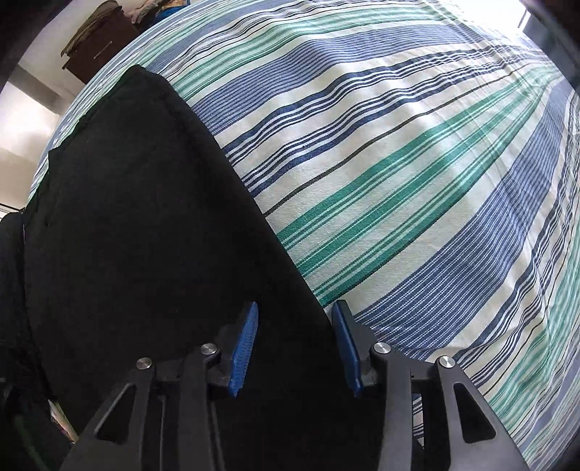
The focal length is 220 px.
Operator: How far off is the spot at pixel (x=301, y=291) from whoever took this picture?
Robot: The camera is 0.103 m from the spot at pixel (x=301, y=291).
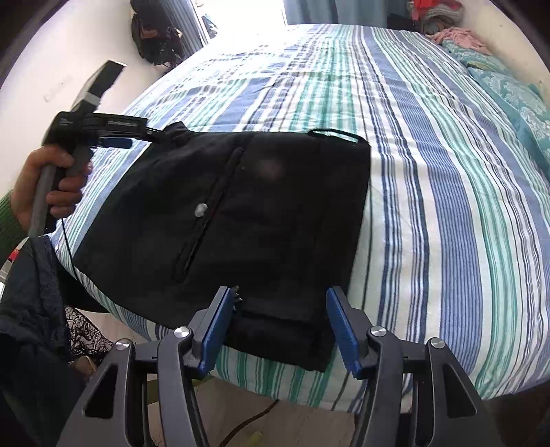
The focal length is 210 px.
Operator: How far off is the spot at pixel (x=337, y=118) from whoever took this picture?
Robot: The camera is 0.276 m from the spot at pixel (x=337, y=118).
